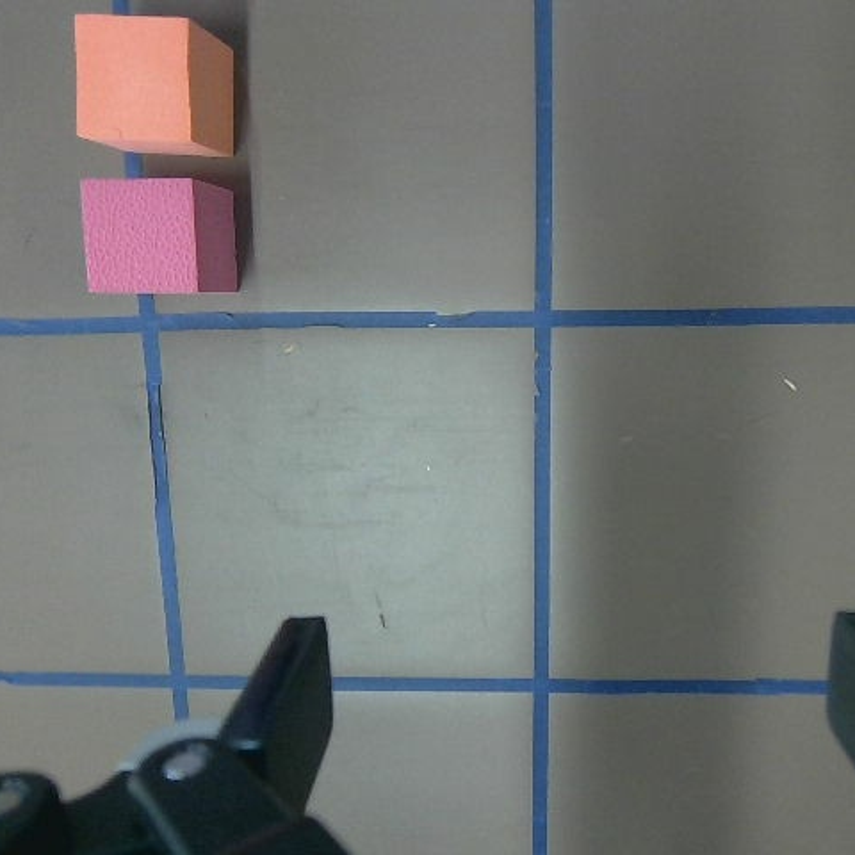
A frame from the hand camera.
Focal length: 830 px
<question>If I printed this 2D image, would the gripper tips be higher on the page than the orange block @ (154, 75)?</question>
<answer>No.</answer>
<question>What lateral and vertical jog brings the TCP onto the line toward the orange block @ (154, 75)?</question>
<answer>20.5 centimetres left / 15.8 centimetres up.</answer>
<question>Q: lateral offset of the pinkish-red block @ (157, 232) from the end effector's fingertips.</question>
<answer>20.9 centimetres left.</answer>
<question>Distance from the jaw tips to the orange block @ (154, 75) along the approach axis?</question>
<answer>30.0 centimetres.</answer>
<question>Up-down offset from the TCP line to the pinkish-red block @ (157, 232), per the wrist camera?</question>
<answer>8.0 centimetres up.</answer>
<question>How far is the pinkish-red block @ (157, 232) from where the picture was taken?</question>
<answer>43.9 centimetres.</answer>
